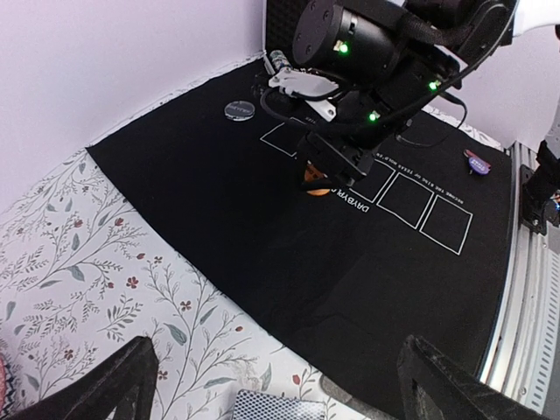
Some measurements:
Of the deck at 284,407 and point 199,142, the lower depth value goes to the deck at 284,407.
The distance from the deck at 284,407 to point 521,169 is 666 mm.
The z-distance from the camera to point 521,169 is 511 mm.
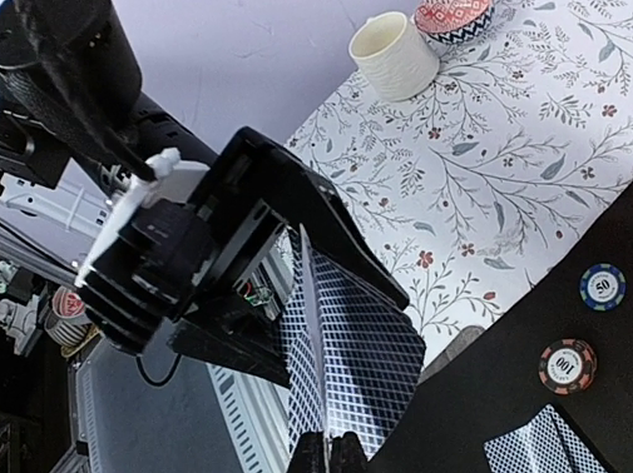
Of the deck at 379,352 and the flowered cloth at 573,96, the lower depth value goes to the deck.
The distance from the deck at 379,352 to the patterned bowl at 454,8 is 516 mm.
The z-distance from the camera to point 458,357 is 349 mm.
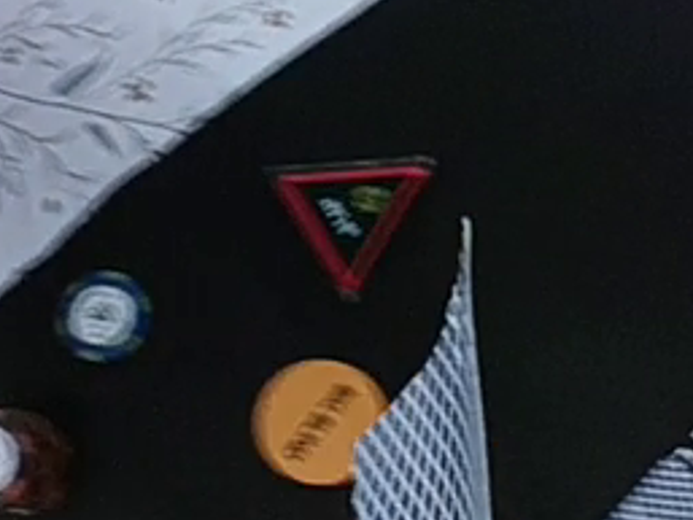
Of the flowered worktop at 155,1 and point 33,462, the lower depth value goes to point 33,462.
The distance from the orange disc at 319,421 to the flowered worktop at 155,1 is 237 mm.
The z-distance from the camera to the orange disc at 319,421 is 346 mm.
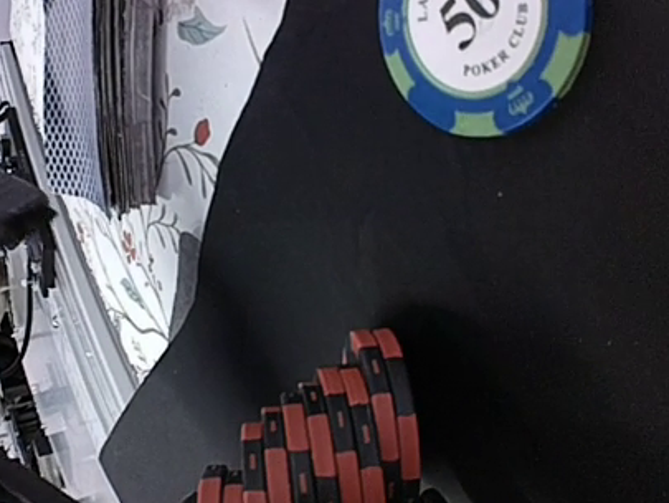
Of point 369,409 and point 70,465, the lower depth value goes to point 369,409.
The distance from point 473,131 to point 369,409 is 45 mm.
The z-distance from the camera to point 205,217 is 170 mm.
